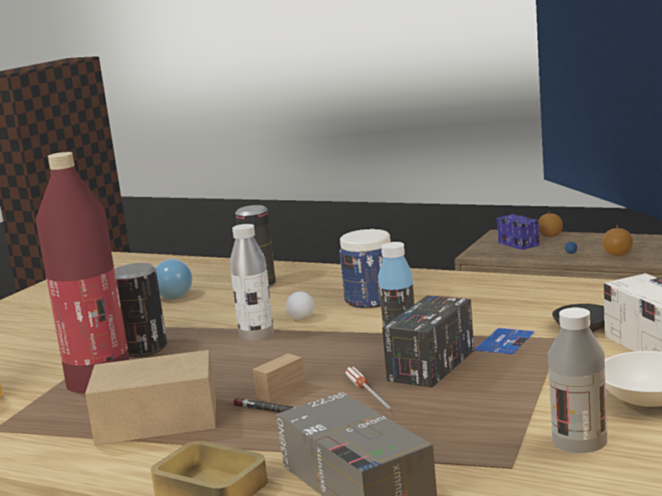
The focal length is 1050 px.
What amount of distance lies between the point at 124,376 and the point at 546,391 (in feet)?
1.643

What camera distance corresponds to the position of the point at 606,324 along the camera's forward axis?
1.381 meters

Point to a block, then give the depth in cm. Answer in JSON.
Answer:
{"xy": [279, 377], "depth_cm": 129.8}

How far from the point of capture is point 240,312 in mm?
1505

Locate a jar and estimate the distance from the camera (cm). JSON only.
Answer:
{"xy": [362, 266], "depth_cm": 157.6}

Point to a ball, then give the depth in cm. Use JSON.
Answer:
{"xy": [299, 306], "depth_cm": 155.4}

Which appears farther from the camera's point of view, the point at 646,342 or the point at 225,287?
the point at 225,287

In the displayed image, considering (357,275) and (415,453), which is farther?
(357,275)

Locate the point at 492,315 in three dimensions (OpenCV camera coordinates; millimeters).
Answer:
(234, 97, 1515)

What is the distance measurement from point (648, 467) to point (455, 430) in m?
0.215

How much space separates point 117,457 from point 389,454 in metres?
0.359

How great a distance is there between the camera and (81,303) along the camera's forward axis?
1346 millimetres

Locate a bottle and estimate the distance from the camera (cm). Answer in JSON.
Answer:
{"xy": [578, 385], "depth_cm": 107.0}

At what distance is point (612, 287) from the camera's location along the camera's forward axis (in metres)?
1.353

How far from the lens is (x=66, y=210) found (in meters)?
1.320

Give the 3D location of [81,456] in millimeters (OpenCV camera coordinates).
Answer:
(-286, 239, 1201)

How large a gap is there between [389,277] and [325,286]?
1.088 ft

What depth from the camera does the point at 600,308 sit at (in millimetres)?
1444

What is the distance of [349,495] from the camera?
99.9 cm

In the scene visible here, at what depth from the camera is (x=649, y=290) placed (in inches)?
52.16

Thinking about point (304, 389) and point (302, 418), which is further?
point (304, 389)
